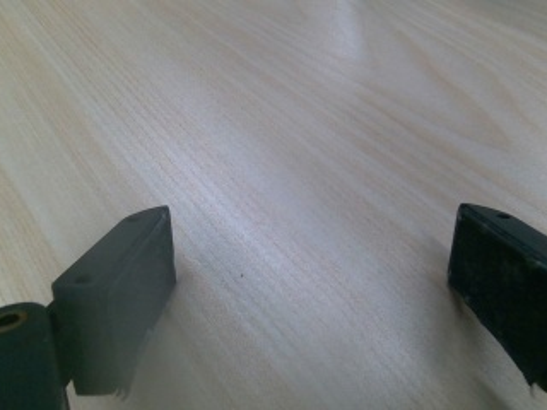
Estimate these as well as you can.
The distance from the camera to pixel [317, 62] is 14.7 cm.
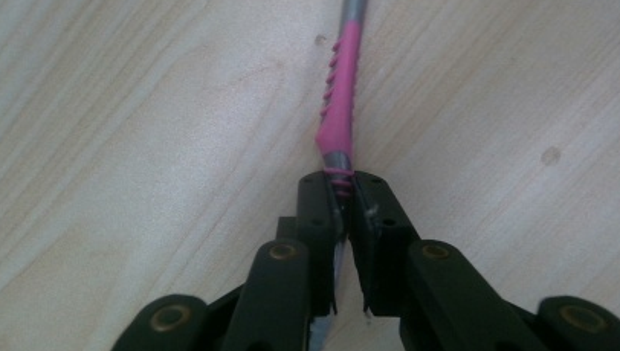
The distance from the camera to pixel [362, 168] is 10.2 cm.
